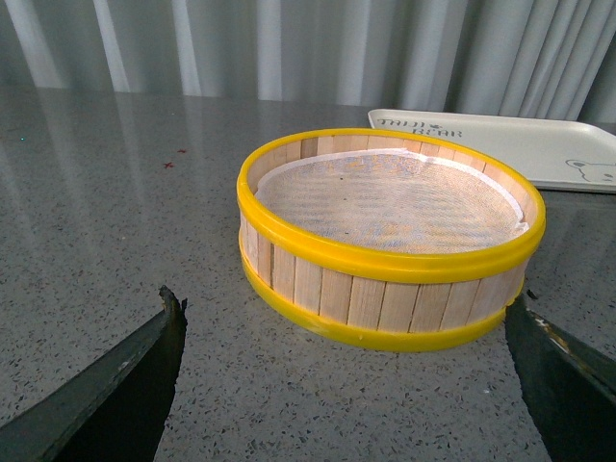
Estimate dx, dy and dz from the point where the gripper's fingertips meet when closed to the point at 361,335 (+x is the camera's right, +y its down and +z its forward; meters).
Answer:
(0.023, 0.036, 0.122)

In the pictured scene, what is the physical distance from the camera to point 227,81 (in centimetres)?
73.3

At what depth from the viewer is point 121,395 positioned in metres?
0.071

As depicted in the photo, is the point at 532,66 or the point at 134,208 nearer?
the point at 134,208

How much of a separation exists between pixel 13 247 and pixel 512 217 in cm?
38.6

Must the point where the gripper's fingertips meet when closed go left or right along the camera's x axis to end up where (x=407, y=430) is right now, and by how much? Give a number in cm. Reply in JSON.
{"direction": "right", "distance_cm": 4.0}

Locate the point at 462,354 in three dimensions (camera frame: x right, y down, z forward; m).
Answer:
(0.093, 0.071, 0.229)

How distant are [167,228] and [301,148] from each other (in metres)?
0.139

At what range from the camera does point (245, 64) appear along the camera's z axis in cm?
72.0

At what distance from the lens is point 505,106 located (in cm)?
71.8

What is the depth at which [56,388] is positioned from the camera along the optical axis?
0.197 metres

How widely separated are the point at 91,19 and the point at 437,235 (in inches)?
28.70

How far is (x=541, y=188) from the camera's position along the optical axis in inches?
17.18

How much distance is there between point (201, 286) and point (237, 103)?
1.719 ft

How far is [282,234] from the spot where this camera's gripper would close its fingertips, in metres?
0.120

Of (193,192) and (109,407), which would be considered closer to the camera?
(109,407)

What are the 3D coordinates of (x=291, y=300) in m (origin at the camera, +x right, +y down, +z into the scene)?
(-0.010, 0.039, 0.237)

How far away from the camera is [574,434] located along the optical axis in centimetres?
7.8

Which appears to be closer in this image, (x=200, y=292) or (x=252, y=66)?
(x=200, y=292)

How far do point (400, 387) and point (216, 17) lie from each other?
0.690 metres

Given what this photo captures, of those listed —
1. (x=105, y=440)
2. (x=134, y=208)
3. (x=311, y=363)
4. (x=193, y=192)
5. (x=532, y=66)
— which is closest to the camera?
(x=105, y=440)

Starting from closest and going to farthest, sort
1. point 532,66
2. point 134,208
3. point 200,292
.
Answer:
point 200,292 < point 134,208 < point 532,66

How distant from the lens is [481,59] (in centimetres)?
68.5

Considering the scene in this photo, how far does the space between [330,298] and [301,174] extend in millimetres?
164

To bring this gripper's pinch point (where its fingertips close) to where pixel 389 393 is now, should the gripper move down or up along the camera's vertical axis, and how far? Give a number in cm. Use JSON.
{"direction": "down", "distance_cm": 6.2}

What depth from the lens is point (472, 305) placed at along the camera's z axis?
21.9 cm

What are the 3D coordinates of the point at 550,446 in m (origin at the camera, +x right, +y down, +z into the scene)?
(0.054, 0.047, 0.085)
